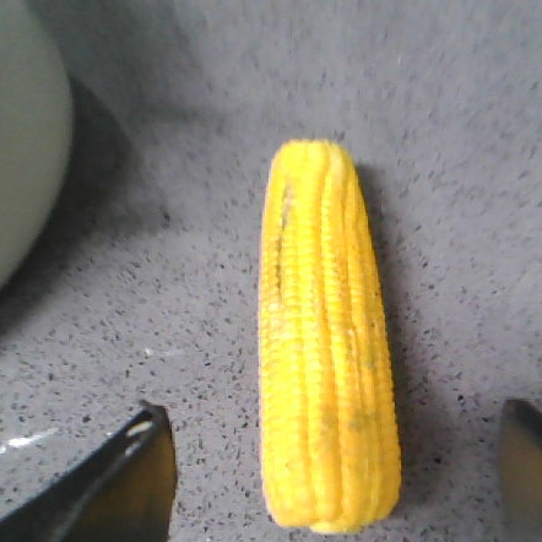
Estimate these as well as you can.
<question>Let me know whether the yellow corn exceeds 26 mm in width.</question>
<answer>Yes</answer>
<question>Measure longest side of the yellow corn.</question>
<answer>153 mm</answer>
